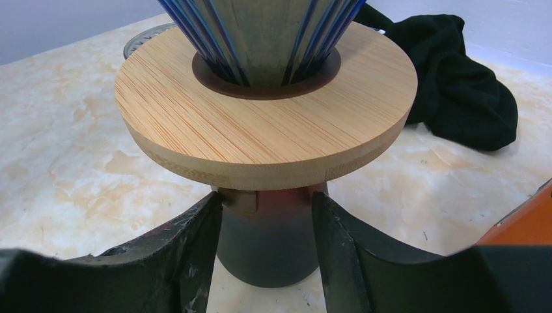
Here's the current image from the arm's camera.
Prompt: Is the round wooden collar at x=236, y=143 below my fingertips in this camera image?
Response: no

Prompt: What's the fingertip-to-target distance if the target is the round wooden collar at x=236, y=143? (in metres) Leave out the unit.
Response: 0.071

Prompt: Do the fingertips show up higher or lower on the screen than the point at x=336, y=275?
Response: higher

